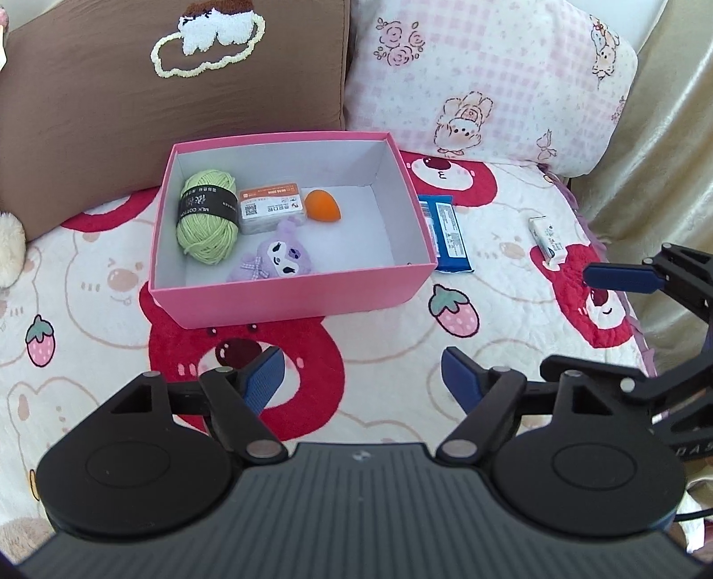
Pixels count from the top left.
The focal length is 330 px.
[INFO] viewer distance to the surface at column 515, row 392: 8 cm
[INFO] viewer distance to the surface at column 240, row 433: 6 cm
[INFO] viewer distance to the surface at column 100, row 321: 33 cm
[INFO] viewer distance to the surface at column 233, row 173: 40 cm
